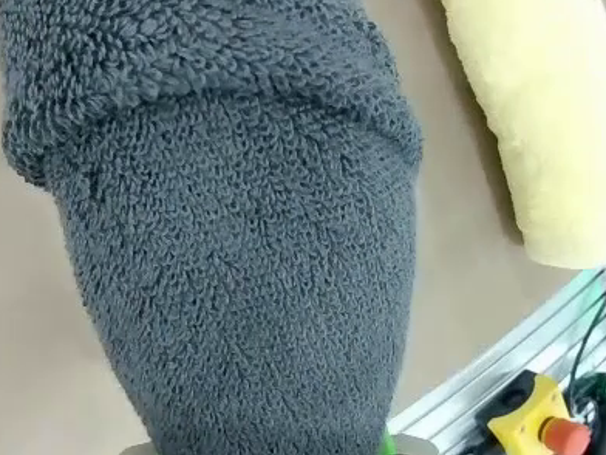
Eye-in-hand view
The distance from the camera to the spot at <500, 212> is 31.9 cm.
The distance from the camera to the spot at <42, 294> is 22.0 cm.
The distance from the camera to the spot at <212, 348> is 8.7 cm.
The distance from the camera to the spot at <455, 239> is 30.6 cm.
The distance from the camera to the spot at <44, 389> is 22.5 cm.
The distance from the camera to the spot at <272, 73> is 7.7 cm.
